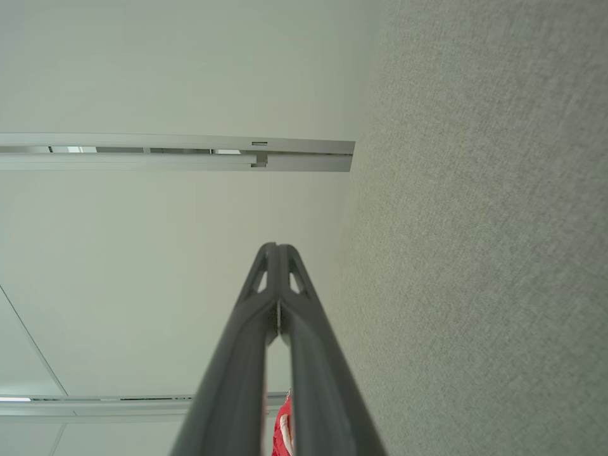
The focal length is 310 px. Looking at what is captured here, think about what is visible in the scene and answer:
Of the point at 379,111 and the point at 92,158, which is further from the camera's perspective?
the point at 92,158

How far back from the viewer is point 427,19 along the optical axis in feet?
0.793

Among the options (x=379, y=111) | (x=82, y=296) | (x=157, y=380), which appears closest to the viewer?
(x=379, y=111)

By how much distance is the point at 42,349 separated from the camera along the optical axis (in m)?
0.869

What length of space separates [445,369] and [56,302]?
3.137ft

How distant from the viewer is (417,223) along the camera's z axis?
9.77 inches

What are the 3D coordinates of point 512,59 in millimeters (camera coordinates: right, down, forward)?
(103, -84, 163)

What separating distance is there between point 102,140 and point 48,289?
0.462m

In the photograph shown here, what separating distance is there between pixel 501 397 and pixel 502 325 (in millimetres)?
38

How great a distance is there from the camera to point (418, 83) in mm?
251

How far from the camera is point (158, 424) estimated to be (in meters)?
1.072

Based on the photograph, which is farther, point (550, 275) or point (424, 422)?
point (424, 422)

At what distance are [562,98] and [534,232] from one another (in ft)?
0.191

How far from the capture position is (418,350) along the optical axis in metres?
0.247

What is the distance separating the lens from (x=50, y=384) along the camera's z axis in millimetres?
954

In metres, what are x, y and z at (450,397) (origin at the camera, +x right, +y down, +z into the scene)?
(0.094, 0.110, 0.211)

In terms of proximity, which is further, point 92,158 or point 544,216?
point 92,158

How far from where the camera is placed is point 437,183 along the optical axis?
8.78 inches

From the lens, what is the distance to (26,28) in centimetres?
47.9

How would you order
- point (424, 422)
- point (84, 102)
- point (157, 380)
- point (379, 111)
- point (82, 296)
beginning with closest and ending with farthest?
point (424, 422) < point (379, 111) < point (84, 102) < point (82, 296) < point (157, 380)

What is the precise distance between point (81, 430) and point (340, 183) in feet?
4.045

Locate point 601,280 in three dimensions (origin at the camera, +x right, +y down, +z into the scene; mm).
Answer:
(111, 20, 126)

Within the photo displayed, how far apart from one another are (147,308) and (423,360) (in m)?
0.816
